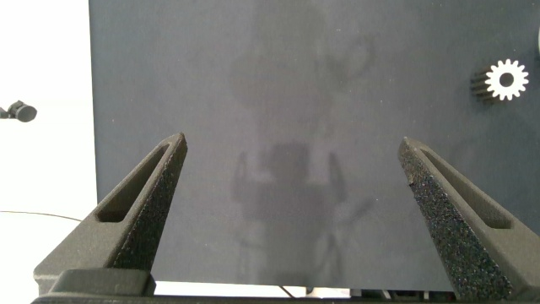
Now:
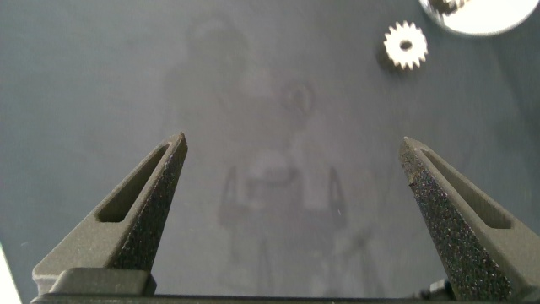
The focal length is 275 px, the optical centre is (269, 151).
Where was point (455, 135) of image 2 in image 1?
[509, 177]
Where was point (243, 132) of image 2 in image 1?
[324, 100]
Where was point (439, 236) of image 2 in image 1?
on the gripper
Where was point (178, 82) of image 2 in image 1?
[286, 34]
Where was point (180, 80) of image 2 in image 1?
[289, 34]
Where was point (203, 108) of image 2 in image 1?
[299, 66]
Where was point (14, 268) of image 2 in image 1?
[101, 137]
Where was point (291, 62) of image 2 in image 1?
[391, 55]
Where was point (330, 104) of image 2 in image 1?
[410, 106]
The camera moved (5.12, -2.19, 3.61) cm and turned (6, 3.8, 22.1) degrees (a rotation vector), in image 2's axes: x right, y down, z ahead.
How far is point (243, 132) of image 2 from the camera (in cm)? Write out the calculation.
Same point in image 1: (324, 100)
Lens distortion: small
Without the rotation = (324, 100) rotated by (-6, -3.8, -22.1) degrees = (288, 116)
Disparity in x = 288 - 243 = 45 px
Pixels from centre = 288 - 269 = 19 px
Depth = (focal length × move right - pixels from centre × move ahead) / disparity = (275 × 5.12 - 19 × 3.61) / 45 = (1408 - 68.59) / 45 = 1339.41 / 45 = 29.8 cm
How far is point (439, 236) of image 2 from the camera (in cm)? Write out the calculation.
Same point in image 1: it moves with the camera, so can't triangulate
Estimated depth ≈ 9.5 cm
